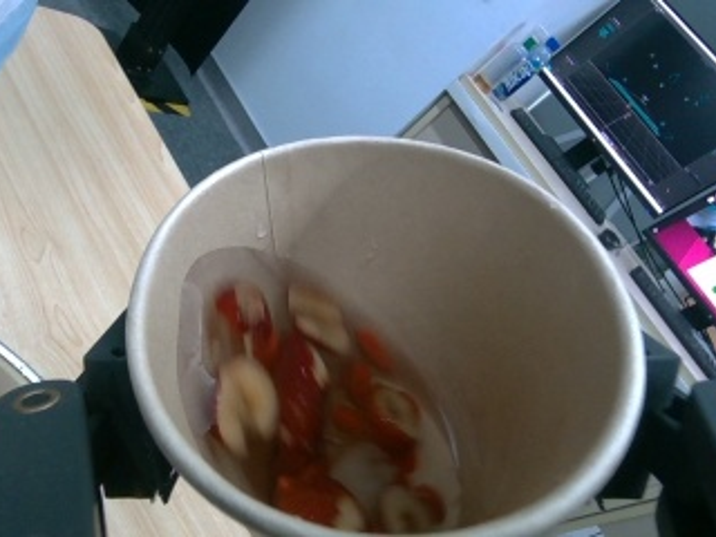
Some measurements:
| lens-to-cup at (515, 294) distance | 0.098 meters |
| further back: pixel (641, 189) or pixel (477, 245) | pixel (641, 189) |
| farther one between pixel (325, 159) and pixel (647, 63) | pixel (647, 63) |
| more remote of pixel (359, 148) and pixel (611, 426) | pixel (359, 148) |
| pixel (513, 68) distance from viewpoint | 1.389 meters |
